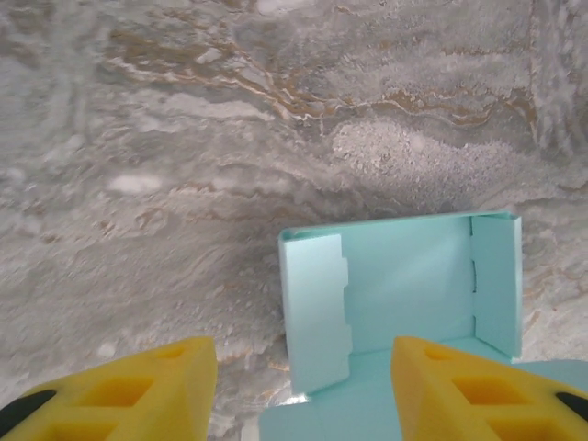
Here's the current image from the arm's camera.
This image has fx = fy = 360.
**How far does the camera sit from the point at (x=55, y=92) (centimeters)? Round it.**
The point at (x=55, y=92) sits about 22 centimeters away.

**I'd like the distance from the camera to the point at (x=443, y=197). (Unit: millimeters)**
The point at (x=443, y=197) sits about 273 millimeters away.

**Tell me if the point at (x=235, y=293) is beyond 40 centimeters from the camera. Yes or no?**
No.

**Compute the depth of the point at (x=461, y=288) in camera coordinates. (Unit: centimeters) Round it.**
28 centimeters, roughly.

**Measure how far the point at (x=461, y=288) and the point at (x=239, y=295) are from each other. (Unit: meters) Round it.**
I get 0.17 meters.

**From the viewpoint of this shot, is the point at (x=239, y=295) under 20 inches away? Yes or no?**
Yes.

